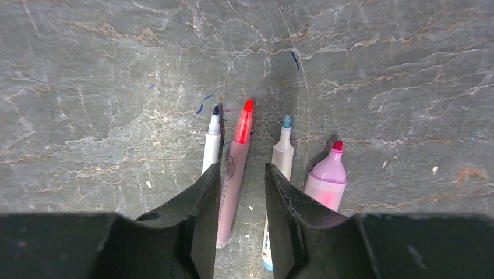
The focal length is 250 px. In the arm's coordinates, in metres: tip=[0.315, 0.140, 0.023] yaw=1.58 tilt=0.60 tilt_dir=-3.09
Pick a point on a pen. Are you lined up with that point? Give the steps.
Pen: pixel (239, 148)
Going straight down, the gripper lands at: (243, 161)
Gap right in the picture: about -0.003 m
Gap up in the picture: about 0.009 m
Picture right, in the arm's axes = (cos(yaw), sin(yaw)) = (cos(1.58), sin(1.58)) = (-0.009, 1.000)
Picture up, in the arm's axes = (-sin(yaw), cos(yaw)) = (-1.000, -0.009)
Move = gap right * picture right + gap up * picture up = -0.003 * (-0.009, 1.000) + 0.009 * (-1.000, -0.009) = (-0.009, -0.003) m
New position = tip + move = (0.315, 0.140) + (-0.009, -0.003) = (0.306, 0.137) m
Distance to move = sqrt((-0.009)^2 + (-0.003)^2) = 0.009 m
Lined up (within 0.02 m)? 0.009 < 0.02, so yes
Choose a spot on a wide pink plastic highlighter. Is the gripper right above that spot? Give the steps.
Wide pink plastic highlighter: pixel (326, 180)
Going straight down, the gripper lands at: (243, 161)
Gap right in the picture: about 0.050 m
Gap up in the picture: about -0.008 m
Picture right, in the arm's axes = (cos(yaw), sin(yaw)) = (cos(1.58), sin(1.58)) = (-0.009, 1.000)
Picture up, in the arm's axes = (-sin(yaw), cos(yaw)) = (-1.000, -0.009)
Move = gap right * picture right + gap up * picture up = 0.050 * (-0.009, 1.000) + (-0.008) * (-1.000, -0.009) = (0.008, 0.050) m
New position = tip + move = (0.315, 0.140) + (0.008, 0.050) = (0.323, 0.190) m
Distance to move = sqrt(0.008^2 + 0.050^2) = 0.051 m
Lined up (within 0.02 m)? 0.051 >= 0.02, so no
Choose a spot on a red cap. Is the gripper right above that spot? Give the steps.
Red cap: pixel (338, 143)
Going straight down, the gripper lands at: (243, 161)
Gap right in the picture: about 0.057 m
Gap up in the picture: about 0.013 m
Picture right, in the arm's axes = (cos(yaw), sin(yaw)) = (cos(1.58), sin(1.58)) = (-0.009, 1.000)
Picture up, in the arm's axes = (-sin(yaw), cos(yaw)) = (-1.000, -0.009)
Move = gap right * picture right + gap up * picture up = 0.057 * (-0.009, 1.000) + 0.013 * (-1.000, -0.009) = (-0.014, 0.057) m
New position = tip + move = (0.315, 0.140) + (-0.014, 0.057) = (0.301, 0.197) m
Distance to move = sqrt((-0.014)^2 + 0.057^2) = 0.059 m
Lined up (within 0.02 m)? 0.059 >= 0.02, so no
